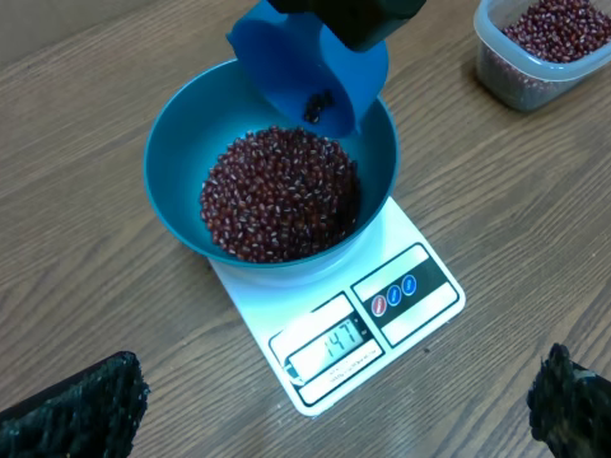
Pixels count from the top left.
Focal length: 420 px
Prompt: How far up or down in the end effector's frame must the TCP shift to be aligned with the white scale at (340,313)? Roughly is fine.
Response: 12 centimetres down.

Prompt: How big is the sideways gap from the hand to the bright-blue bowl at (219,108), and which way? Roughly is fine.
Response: 10 centimetres to the left.

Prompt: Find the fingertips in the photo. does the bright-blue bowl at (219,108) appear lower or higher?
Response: Higher.

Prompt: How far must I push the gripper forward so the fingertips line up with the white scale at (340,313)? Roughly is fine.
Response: Around 18 centimetres.

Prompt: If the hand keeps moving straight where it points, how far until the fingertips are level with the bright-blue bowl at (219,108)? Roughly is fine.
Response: Around 26 centimetres.

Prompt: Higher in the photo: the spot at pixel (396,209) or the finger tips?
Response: The spot at pixel (396,209).

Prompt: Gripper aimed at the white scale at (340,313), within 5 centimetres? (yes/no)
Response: No.

